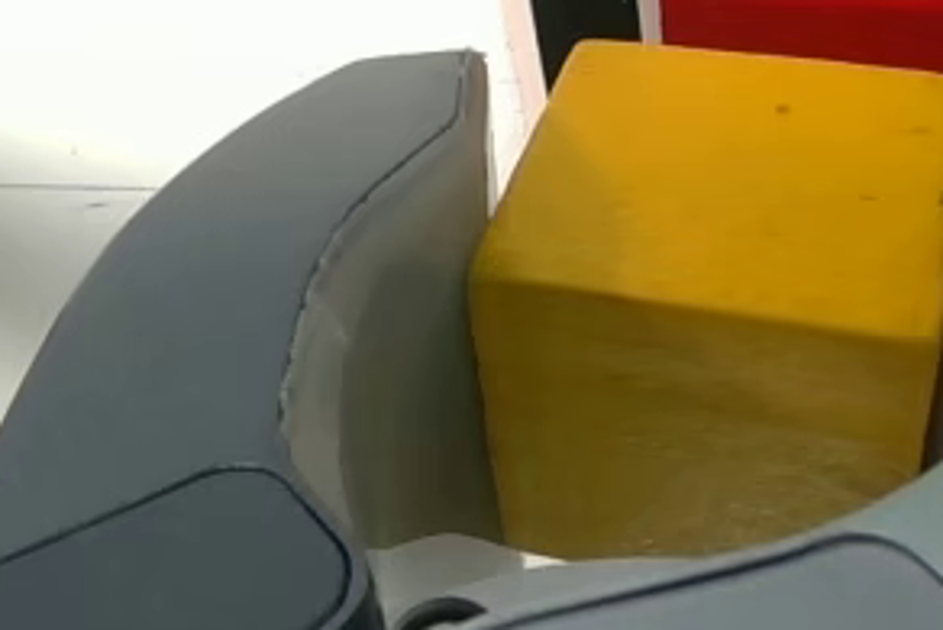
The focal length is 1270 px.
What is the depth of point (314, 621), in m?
0.066
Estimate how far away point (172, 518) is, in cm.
7.3
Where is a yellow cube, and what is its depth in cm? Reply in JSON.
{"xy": [708, 263], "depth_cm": 10.6}
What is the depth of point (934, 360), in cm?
9.9
